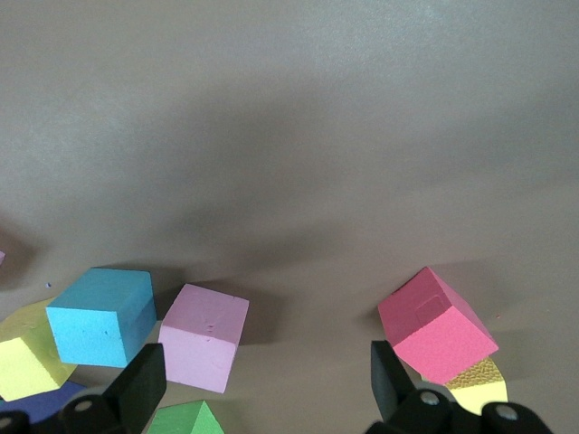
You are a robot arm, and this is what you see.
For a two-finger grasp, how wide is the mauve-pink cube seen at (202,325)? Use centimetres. 6.2 centimetres
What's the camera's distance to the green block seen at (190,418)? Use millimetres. 374 millimetres
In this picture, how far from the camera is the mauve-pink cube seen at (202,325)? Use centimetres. 28.8 centimetres
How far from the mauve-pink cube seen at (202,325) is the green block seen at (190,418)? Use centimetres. 15.7 centimetres
